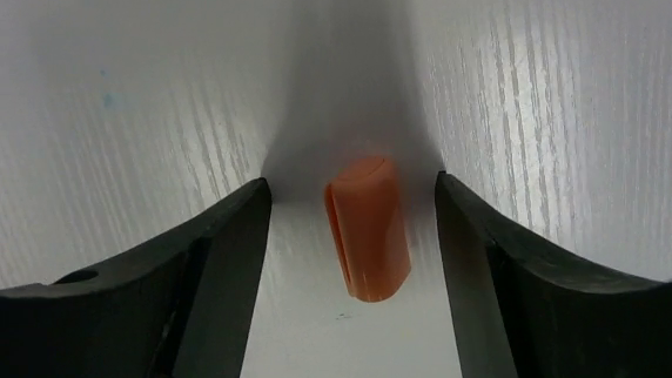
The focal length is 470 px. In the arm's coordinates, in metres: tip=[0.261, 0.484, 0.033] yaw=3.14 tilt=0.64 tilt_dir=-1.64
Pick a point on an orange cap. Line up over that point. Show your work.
Orange cap: pixel (362, 197)
Where the gripper would land: (352, 184)
Offset right in the picture ≈ 0.002 m
Offset up in the picture ≈ 0.005 m (as if seen from straight overhead; perspective puts the point's pixel below the landing spot)
Picture right, in the arm's axes = (cos(yaw), sin(yaw)) = (cos(3.14), sin(3.14)) = (-1.000, 0.002)
Picture up, in the arm's axes = (-sin(yaw), cos(yaw)) = (-0.002, -1.000)
Move = offset right × picture right + offset up × picture up = 0.002 × (-1.000, 0.002) + 0.005 × (-0.002, -1.000) = (-0.002, -0.005) m
Goal = tip + move = (0.261, 0.484) + (-0.002, -0.005) = (0.259, 0.479) m
Length of the move = √((-0.002)² + (-0.005)²) = 0.005 m
Already lined up (within 0.02 m)? 0.005 < 0.02, so yes
